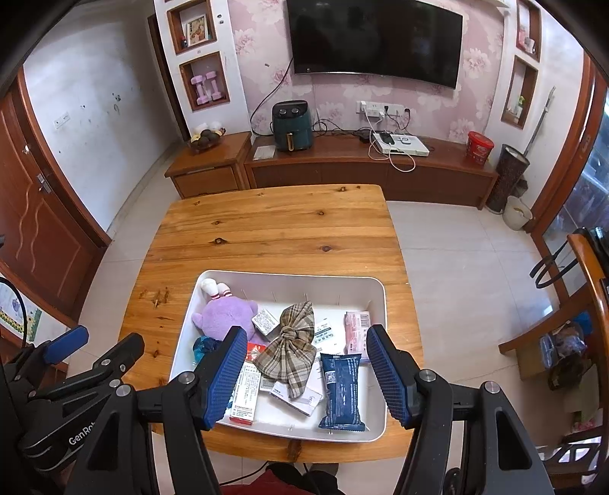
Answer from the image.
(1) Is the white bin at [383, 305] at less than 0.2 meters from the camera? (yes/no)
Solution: no
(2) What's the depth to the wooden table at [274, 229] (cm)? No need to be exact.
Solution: approx. 58 centimeters
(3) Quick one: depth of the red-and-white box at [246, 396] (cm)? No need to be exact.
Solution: approx. 31 centimeters
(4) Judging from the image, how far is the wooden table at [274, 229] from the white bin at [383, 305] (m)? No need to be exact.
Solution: approx. 0.34 meters
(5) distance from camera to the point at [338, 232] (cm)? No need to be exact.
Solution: approx. 57 centimeters
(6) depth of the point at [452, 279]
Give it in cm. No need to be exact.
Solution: approx. 113 centimeters
